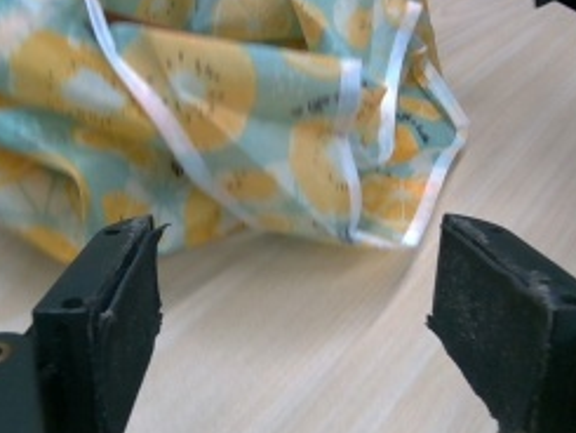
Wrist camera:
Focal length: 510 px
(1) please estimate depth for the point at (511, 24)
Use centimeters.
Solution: 47.0 cm
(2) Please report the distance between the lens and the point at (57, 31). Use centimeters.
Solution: 16.0 cm
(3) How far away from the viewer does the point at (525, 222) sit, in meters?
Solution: 0.300 m
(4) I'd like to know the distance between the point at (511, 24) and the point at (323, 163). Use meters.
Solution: 0.372 m
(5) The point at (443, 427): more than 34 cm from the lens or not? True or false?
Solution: False
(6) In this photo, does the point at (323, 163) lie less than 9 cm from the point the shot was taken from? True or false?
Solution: False
